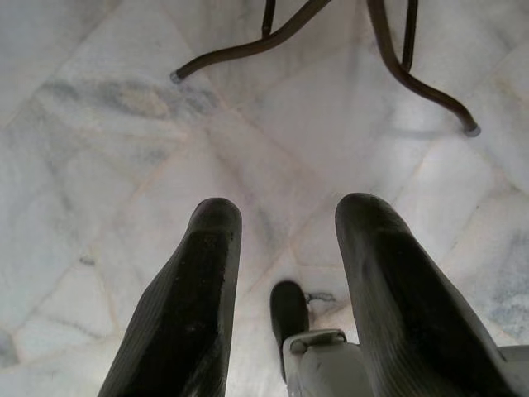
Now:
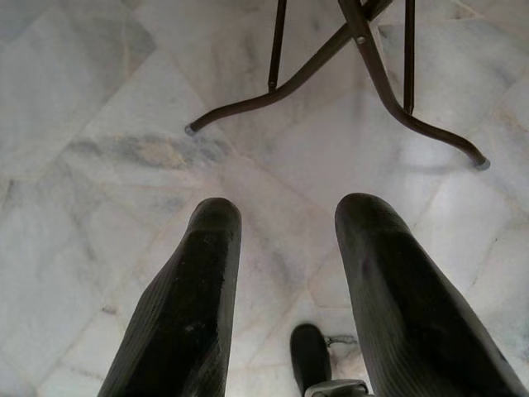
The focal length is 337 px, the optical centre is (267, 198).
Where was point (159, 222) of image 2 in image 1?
[140, 173]
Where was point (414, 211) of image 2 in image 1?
[402, 175]
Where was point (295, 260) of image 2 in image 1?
[280, 218]
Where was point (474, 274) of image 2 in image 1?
[454, 239]
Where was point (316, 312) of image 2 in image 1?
[298, 270]
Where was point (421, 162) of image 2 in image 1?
[413, 125]
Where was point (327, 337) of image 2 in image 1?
[307, 294]
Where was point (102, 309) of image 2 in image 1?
[79, 260]
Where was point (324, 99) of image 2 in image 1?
[319, 53]
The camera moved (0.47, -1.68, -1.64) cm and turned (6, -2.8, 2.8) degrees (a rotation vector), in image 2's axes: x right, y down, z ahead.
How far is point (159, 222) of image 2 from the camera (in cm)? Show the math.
In image 1: (140, 173)
Lens distortion: small
Corrected for the turn = (140, 173) rotated by (-6, 2.8, -2.8) degrees = (158, 214)
Parallax in y = 214 − 222 = -8 px, too small to triangulate
Depth by eye ≈ 72.9 cm
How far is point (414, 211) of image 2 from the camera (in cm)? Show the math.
In image 1: (402, 175)
Lens distortion: small
Corrected for the turn = (402, 175) rotated by (-6, 2.8, -2.8) degrees = (421, 203)
Parallax in y = 203 − 211 = -8 px, too small to triangulate
Depth by eye ≈ 69.3 cm
